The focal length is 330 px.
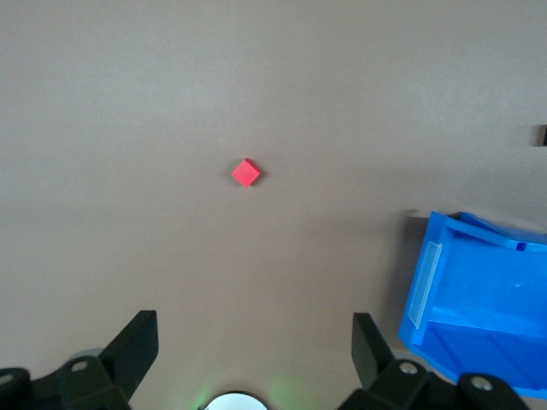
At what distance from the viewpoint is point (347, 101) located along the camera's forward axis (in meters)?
0.549

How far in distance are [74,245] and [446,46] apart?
745 mm

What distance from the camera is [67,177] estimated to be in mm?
603

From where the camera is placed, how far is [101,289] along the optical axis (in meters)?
0.649

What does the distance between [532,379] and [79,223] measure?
818 millimetres

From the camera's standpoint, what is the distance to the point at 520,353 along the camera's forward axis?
577mm

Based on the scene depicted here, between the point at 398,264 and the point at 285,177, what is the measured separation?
26.2 cm

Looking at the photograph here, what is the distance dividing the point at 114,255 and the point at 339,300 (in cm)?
43.9

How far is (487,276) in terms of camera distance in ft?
1.961

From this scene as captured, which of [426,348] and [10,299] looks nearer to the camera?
[426,348]

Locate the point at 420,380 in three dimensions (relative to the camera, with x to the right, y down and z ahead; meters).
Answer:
(0.044, 0.052, 0.099)

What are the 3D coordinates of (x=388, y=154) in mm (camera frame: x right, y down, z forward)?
(192, -93, 564)

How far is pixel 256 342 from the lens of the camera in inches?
25.91

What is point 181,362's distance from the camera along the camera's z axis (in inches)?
26.68

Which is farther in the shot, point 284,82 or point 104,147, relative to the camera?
point 104,147

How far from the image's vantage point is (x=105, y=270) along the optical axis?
0.639 meters

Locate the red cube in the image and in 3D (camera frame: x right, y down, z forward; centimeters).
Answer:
(246, 173), at (-4.9, -5.8, 55.1)

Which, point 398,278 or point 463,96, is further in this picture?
point 398,278
